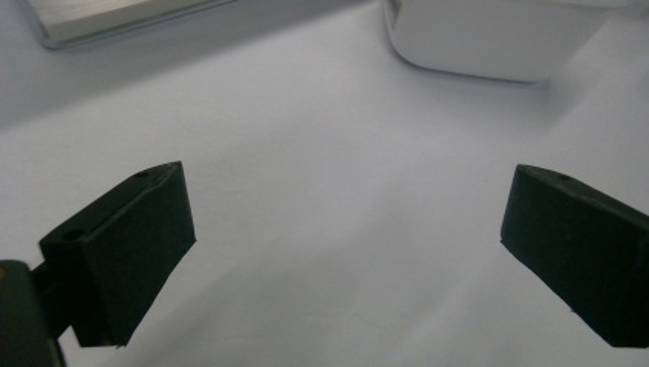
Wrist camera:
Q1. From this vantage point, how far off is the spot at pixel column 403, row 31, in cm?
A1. 19.0 centimeters

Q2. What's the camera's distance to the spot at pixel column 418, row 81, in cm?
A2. 20.7 centimeters

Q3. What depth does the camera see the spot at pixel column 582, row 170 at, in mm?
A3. 183 millimeters

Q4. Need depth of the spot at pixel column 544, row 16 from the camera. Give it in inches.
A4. 6.7 inches

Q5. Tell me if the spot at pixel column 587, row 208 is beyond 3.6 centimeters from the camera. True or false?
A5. true

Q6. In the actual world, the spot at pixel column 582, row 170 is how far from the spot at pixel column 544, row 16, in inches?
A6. 3.4 inches

